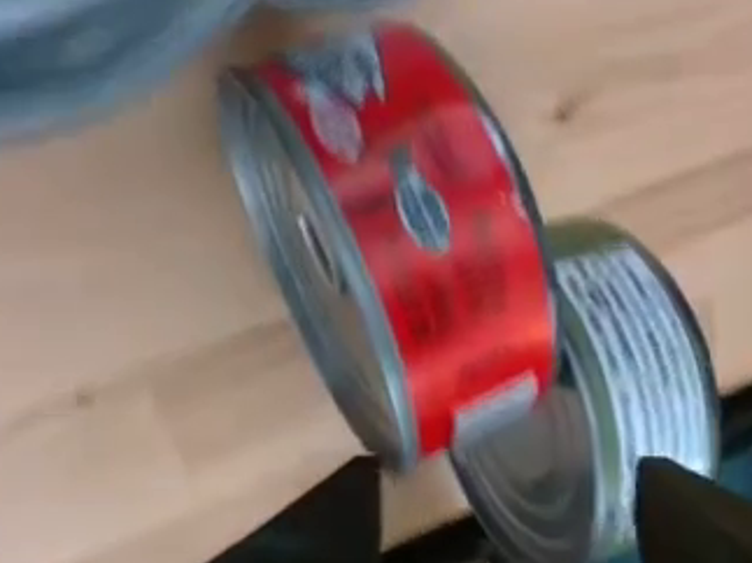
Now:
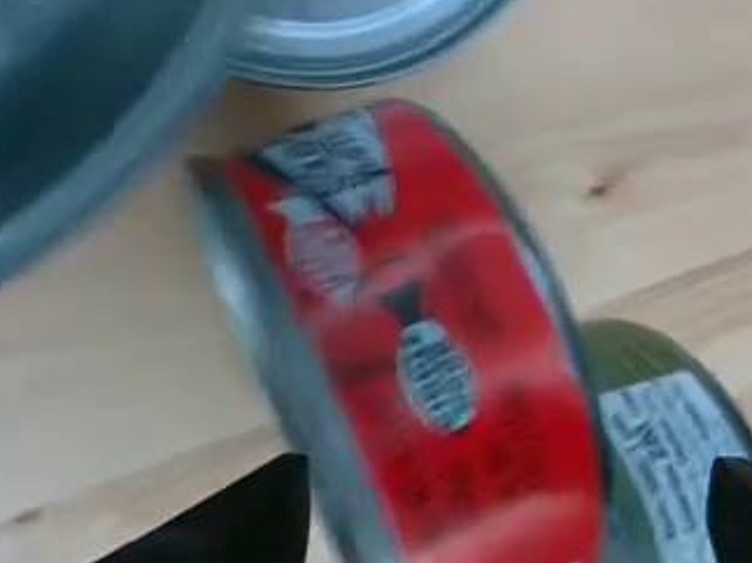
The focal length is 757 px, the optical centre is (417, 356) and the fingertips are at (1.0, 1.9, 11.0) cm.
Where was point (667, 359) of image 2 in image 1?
[616, 239]
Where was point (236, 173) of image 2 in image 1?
[266, 74]
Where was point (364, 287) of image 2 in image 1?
[367, 151]
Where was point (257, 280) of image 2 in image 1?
[282, 157]
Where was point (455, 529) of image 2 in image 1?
[438, 336]
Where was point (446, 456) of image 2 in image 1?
[432, 272]
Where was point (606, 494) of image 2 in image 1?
[557, 321]
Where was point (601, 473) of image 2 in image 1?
[552, 303]
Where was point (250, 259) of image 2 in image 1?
[278, 140]
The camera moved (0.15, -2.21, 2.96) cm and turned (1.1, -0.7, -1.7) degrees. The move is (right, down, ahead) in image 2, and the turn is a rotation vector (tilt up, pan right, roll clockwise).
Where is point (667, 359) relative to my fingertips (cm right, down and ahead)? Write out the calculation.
In image 1: (616, 239)
Lens distortion: small
Corrected for the turn = (616, 239) rotated by (-1.1, 0.7, 1.7) degrees = (629, 260)
Disparity in y = 260 - 359 = -99 px
Pixels from centre = 260 - 356 = -96 px
Depth = (focal length * move down - pixels from centre * move ahead) / disparity = (757 * (-2.21) - (-96) * 2.96) / (-99) = (-1672.97 - (-284.16)) / (-99) = -1388.81 / (-99) = 14.0 cm
Right of the camera = (x - centre x) * depth / focal length = (667 - 417) * 14.0 / 757 = 4.6 cm
Down from the camera = (y - centre y) * depth / focal length = (359 - 356) * 14.0 / 757 = 0.1 cm
From the fingertips = (right, down, depth) - fingertips = (4.6, 0.1, 14.0) - (1.0, 1.9, 11.0) = (3.6, -1.8, 3.0) cm
Between the fingers? no
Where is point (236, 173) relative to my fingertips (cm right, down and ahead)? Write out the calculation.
In image 1: (266, 74)
Lens distortion: small
Corrected for the turn = (266, 74) rotated by (-1.1, 0.7, 1.7) degrees = (285, 87)
Disparity in y = 87 - 173 = -86 px
Pixels from centre = 87 - 356 = -269 px
Depth = (focal length * move down - pixels from centre * move ahead) / disparity = (757 * (-2.21) - (-269) * 2.96) / (-86) = (-1672.97 - (-796.24)) / (-86) = -876.73 / (-86) = 10.2 cm
Right of the camera = (x - centre x) * depth / focal length = (236 - 417) * 10.2 / 757 = -2.4 cm
Down from the camera = (y - centre y) * depth / focal length = (173 - 356) * 10.2 / 757 = -2.5 cm
From the fingertips = (right, down, depth) - fingertips = (-2.4, -2.5, 10.2) - (1.0, 1.9, 11.0) = (-3.4, -4.4, -0.8) cm
Between the fingers? no
